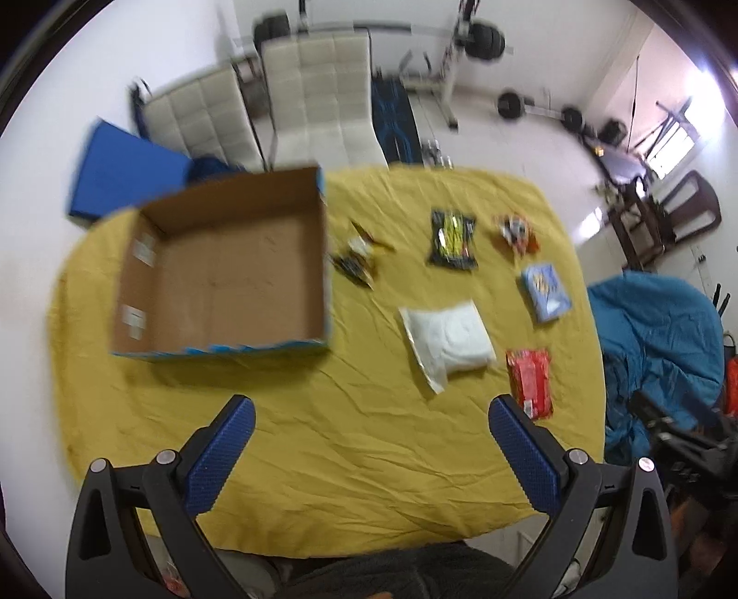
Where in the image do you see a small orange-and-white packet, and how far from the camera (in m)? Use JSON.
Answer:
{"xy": [517, 231], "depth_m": 0.432}

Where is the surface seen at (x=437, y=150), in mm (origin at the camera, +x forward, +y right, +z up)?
(1412, 389, 945)

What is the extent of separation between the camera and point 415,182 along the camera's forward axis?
49.9 centimetres

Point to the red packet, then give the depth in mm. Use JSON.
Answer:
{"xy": [531, 383], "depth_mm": 384}

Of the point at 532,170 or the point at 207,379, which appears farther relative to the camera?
the point at 532,170

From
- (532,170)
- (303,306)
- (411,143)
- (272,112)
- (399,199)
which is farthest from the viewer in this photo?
(532,170)

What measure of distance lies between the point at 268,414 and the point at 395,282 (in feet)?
0.909

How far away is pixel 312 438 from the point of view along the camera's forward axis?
37.0cm

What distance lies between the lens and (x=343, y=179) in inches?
19.01

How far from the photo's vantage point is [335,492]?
1.151ft

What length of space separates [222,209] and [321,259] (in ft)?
0.668

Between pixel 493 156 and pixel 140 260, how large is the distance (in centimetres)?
197.2

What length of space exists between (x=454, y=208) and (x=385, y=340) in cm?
28.1

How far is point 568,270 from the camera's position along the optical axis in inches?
18.09

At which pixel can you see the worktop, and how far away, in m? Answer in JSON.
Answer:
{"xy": [286, 461], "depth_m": 0.358}

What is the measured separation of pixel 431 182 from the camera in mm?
502

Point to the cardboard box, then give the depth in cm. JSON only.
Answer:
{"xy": [222, 272], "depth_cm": 42.6}

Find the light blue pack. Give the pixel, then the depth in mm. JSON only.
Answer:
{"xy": [547, 295], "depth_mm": 418}

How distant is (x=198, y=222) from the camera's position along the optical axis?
43.8 cm

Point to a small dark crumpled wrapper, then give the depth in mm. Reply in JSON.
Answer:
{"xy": [358, 258], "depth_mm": 411}

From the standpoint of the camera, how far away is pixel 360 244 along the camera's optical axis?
405 millimetres

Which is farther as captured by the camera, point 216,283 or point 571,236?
point 571,236

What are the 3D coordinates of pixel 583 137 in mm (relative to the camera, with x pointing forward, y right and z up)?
(1756, 2076, 1719)
